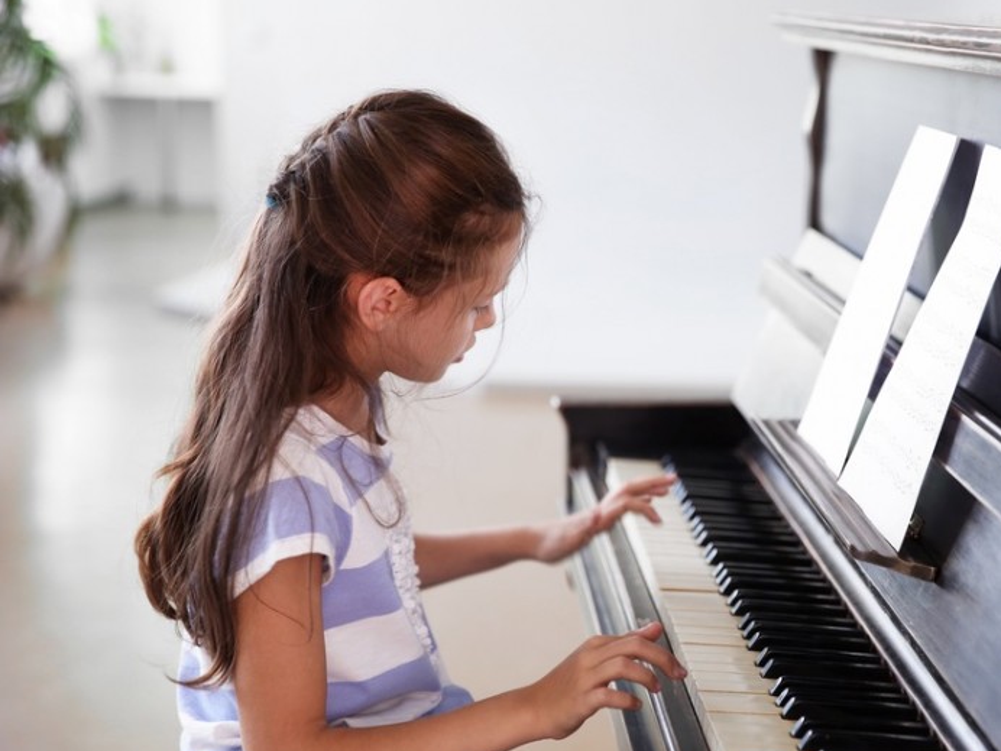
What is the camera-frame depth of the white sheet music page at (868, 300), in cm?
154.3
